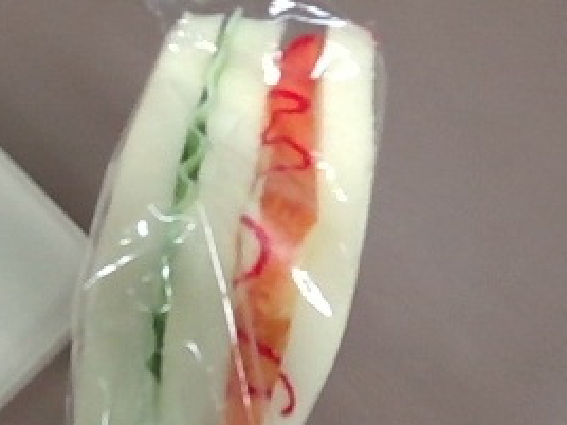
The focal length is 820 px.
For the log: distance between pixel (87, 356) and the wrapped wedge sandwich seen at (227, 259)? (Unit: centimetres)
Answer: 2.7
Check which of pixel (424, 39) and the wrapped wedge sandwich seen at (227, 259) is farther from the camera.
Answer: pixel (424, 39)
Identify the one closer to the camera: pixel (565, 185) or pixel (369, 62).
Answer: pixel (369, 62)
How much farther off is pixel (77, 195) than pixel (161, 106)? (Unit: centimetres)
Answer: 30.5
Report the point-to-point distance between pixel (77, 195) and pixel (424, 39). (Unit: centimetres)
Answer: 21.6
